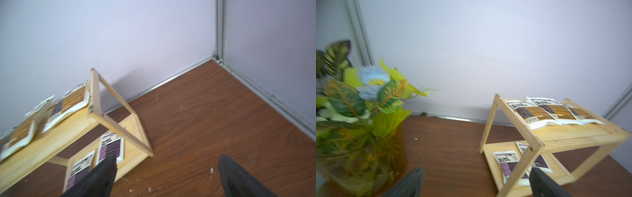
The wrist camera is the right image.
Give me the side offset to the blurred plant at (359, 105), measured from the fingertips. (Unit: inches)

7.9 in to the left.

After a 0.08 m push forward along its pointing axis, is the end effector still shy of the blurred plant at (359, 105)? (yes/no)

Yes.

